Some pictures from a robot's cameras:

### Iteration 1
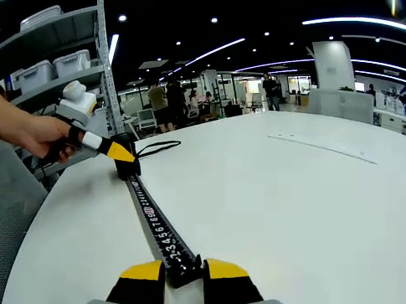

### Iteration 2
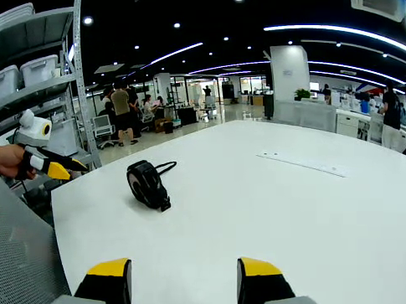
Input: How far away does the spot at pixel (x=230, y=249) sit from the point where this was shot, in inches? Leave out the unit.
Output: 8.6
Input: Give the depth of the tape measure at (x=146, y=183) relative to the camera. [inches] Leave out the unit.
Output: 12.3
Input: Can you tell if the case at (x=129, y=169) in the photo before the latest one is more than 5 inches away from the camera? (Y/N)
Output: Y
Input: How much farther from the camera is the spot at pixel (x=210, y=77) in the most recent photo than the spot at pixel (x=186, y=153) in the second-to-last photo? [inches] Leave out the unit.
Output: 198.3
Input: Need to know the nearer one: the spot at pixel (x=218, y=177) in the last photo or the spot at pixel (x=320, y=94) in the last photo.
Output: spot at pixel (x=218, y=177) in the last photo
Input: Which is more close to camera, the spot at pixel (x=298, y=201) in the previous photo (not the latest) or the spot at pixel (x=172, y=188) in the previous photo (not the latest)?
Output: spot at pixel (x=298, y=201) in the previous photo (not the latest)
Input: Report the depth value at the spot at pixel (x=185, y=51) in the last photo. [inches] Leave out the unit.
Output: 196.0
